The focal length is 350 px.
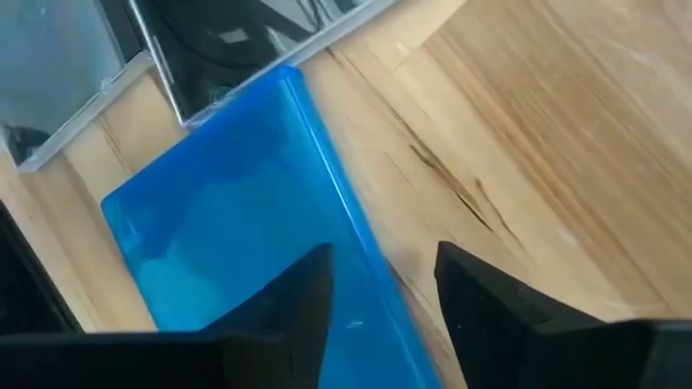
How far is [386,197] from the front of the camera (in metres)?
0.128

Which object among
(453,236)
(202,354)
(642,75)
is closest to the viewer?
(202,354)

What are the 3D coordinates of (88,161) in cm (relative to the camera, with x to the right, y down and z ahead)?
(-15.4, -2.0, 20.2)

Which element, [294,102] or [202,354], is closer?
[202,354]

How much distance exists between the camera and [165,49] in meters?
0.155

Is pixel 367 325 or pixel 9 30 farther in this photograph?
pixel 9 30

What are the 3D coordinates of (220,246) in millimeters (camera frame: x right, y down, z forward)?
(-57, 22, 151)

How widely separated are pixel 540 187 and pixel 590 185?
13mm

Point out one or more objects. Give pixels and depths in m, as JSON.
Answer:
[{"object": "dark case", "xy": [249, 43], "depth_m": 0.136}, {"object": "bright blue jewel case", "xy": [239, 233], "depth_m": 0.145}]

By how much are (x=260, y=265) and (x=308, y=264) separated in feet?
0.209

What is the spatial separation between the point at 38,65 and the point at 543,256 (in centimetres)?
27.2

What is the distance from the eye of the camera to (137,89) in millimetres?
170

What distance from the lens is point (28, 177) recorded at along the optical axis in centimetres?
23.5

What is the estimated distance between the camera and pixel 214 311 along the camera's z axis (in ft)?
0.521

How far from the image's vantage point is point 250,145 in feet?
0.445

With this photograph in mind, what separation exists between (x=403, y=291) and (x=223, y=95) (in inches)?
4.26

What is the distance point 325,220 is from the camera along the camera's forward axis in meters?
0.129

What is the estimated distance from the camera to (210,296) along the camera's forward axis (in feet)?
0.518
